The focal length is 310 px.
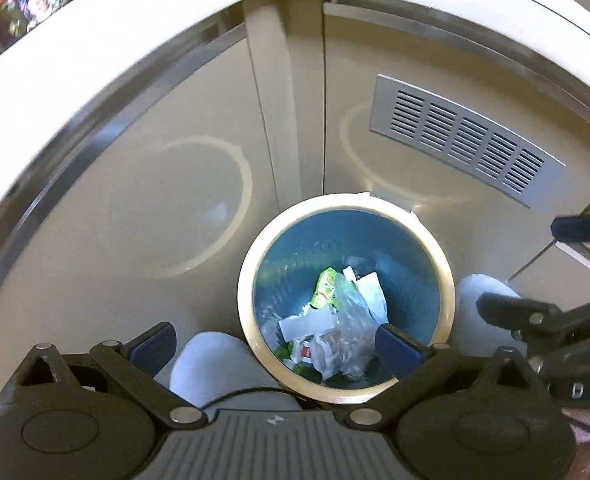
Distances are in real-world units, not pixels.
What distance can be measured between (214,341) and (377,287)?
1.088ft

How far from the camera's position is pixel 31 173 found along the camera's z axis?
0.12m

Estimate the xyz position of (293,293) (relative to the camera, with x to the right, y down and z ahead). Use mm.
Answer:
(-2, 104, 600)

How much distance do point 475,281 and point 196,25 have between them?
0.46 m

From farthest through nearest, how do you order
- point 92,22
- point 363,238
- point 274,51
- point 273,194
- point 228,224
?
point 363,238
point 273,194
point 228,224
point 274,51
point 92,22

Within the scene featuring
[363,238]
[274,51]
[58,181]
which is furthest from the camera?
[363,238]

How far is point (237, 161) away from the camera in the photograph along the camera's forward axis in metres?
0.33

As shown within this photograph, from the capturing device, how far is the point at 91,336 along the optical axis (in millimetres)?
218

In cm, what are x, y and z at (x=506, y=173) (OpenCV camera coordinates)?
(24.4, -7.8, 28.7)

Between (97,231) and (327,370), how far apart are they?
427mm

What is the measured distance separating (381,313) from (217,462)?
555 millimetres

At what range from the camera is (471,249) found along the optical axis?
0.42 meters

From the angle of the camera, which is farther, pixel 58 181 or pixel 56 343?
pixel 56 343

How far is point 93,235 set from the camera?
7.50 inches

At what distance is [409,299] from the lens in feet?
1.64

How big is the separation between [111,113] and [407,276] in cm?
47.2

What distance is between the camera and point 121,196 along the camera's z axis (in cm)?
20.3

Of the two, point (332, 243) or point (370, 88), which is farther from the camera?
point (332, 243)

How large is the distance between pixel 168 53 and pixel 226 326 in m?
0.40

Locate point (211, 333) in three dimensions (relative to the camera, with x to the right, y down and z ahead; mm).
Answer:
(-112, 127, 393)

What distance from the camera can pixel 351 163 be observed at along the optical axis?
1.410 ft

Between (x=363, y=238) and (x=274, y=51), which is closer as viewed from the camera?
(x=274, y=51)

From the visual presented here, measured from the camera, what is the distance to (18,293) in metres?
0.14
